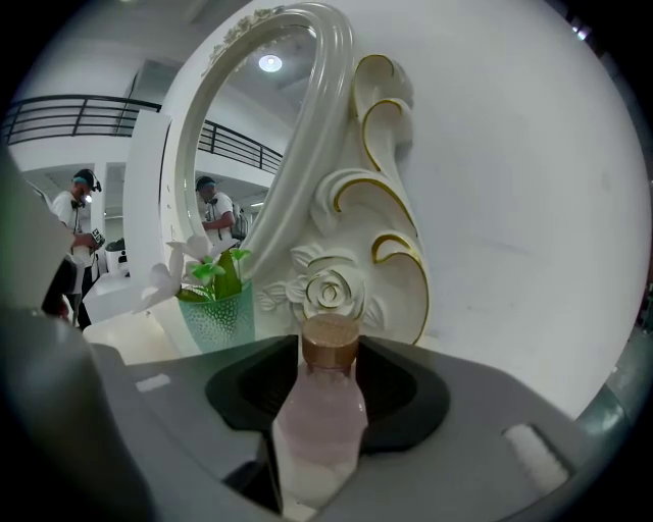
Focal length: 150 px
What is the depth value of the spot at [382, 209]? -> It's 0.11 m away.
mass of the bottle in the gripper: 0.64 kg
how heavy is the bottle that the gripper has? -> 0.64 kg
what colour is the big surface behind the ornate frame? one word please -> white
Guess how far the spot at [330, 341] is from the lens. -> Roughly 0.08 m.
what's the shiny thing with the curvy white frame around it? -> it's a mirror in an ornate white frame.
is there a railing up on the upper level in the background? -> yes, a black one
